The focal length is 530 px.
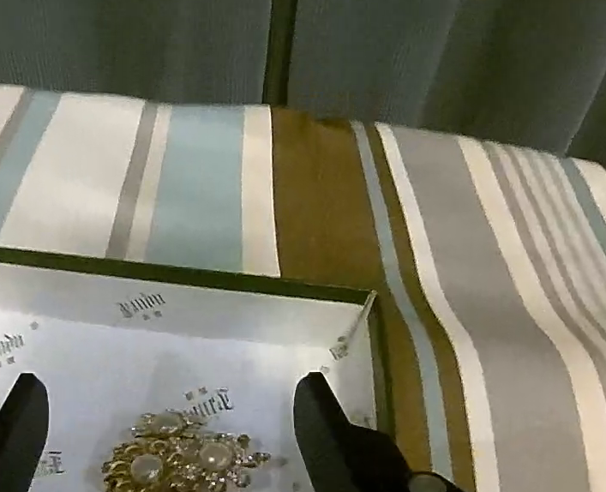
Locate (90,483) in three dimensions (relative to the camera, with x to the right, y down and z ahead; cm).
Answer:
(-6.2, 7.4, 14.2)

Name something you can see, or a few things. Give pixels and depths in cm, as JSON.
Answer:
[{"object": "striped cloth", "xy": [559, 345], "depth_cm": 21.9}, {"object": "gold pearl brooch", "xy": [177, 469], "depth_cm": 15.1}, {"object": "box", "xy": [35, 263], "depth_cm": 15.9}]

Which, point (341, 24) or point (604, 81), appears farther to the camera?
point (604, 81)

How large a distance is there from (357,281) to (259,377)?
0.074m

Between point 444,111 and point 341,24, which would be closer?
point 341,24

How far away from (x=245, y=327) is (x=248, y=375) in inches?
0.66

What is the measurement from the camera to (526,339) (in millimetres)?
221

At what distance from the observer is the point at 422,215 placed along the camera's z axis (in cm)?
27.4

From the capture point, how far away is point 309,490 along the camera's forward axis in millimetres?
156

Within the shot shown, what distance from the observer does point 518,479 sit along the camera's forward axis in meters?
0.171

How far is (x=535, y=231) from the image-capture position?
0.289m

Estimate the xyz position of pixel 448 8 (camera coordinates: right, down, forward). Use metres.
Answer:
(0.163, -0.242, 0.501)

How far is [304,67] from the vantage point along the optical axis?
1.731 feet

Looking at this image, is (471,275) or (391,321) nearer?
(391,321)

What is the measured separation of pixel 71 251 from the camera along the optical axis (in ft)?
0.681

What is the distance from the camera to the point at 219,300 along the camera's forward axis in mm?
171

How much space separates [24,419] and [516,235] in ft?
0.869

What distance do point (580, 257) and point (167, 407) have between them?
24.6 centimetres
